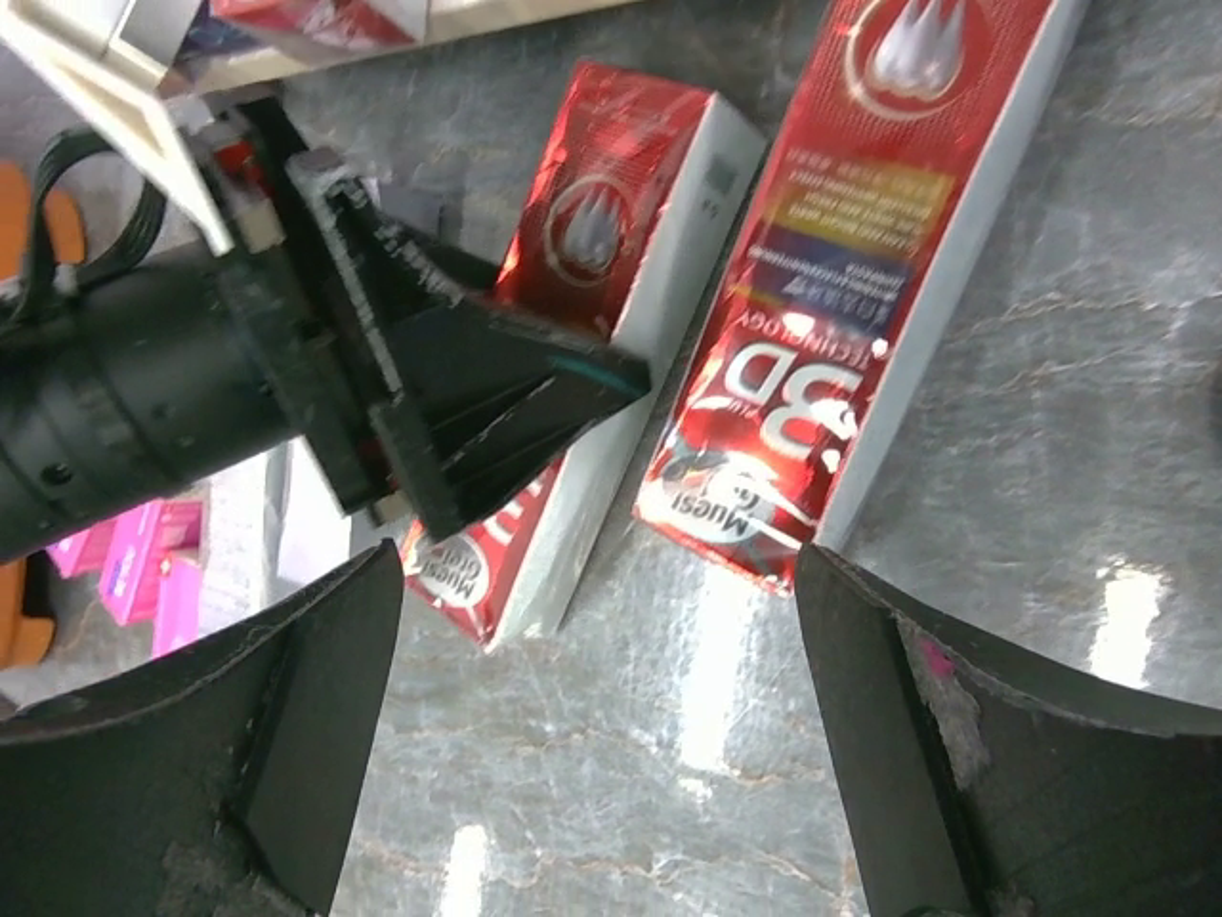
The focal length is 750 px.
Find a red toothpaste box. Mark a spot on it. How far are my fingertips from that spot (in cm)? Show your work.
Where the fingertips would meet: pixel (597, 564), depth: about 14.9 cm
Red toothpaste box: pixel (923, 94), depth: about 18.7 cm
Forward = object depth - fingertip depth = 18.7 - 14.9 = 3.8 cm
Right of the fingertips: about 8.2 cm
Down from the fingertips: about -11.3 cm
Total distance = sqrt(forward^2 + right^2 + down^2) = sqrt(3.8^2 + 8.2^2 + (-11.3)^2) = 14.5 cm
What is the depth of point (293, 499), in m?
0.320
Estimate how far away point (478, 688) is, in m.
0.316
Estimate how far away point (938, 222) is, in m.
0.187
